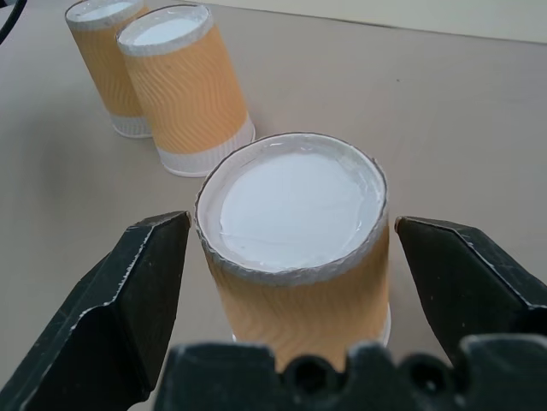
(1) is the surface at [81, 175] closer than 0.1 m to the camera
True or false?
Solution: False.
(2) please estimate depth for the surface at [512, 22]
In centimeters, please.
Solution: 29.1 cm.
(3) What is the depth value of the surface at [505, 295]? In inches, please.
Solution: 2.4 in.
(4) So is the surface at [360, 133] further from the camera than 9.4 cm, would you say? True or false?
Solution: True.
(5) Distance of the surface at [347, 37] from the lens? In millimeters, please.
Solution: 330 mm.
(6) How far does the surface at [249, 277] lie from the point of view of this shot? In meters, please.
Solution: 0.082 m.
